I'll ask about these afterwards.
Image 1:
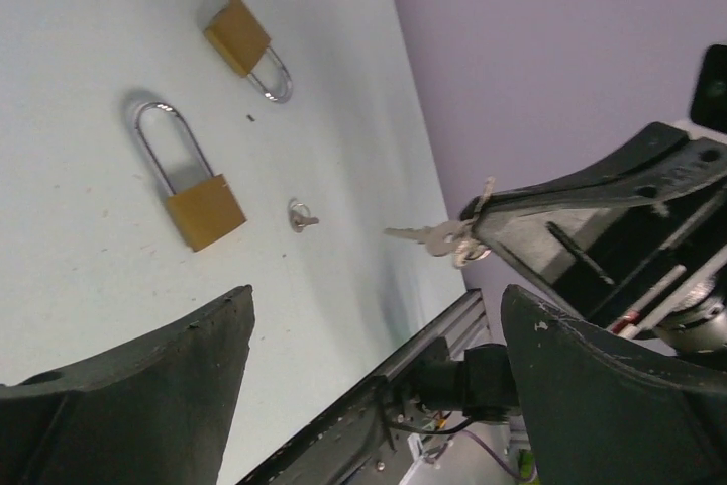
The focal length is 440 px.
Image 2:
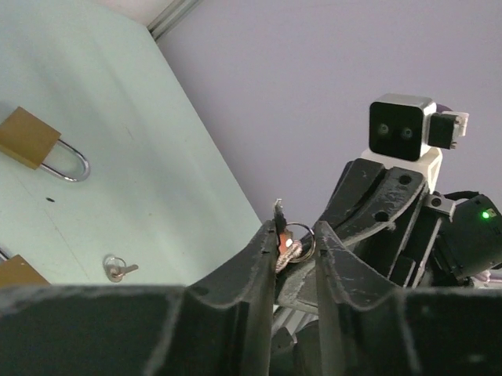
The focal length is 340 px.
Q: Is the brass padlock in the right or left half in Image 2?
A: Left
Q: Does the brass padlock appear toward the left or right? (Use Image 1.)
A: Left
